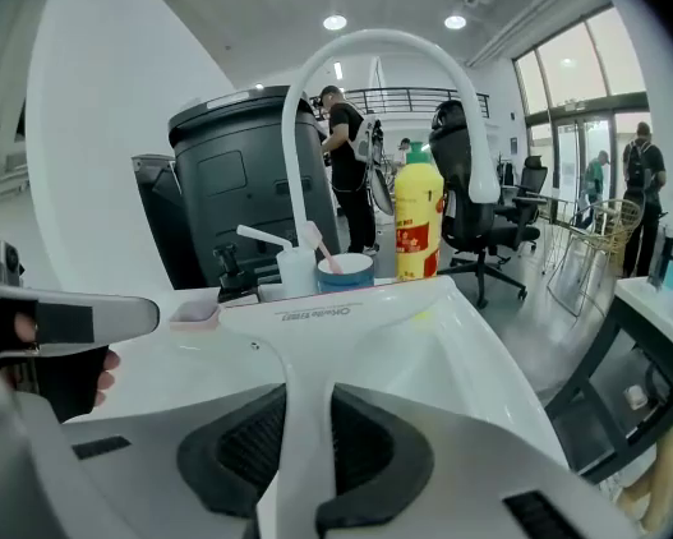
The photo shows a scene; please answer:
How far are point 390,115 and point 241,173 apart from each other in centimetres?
560.4

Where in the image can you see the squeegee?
(332, 313)

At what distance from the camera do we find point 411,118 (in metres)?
4.34

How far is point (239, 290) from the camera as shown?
27.7cm

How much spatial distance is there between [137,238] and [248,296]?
0.41 meters

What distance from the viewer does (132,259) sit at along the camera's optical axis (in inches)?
13.05

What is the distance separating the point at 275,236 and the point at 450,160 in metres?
1.17

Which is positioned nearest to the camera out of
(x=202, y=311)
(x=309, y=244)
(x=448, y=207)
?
(x=309, y=244)

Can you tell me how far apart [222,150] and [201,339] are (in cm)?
57.5

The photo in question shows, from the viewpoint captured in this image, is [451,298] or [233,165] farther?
[233,165]

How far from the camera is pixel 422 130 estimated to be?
442.0 cm

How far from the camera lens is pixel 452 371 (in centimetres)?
18.7

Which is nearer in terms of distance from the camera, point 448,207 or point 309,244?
point 309,244

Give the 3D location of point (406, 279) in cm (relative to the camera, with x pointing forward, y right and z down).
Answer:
(25.8, 9.6, 1.2)

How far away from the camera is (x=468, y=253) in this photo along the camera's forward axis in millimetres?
1498

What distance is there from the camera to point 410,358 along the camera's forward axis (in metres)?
0.27

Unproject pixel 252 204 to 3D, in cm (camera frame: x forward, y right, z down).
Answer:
(58.6, -27.2, -21.8)

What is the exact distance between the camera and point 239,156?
527mm
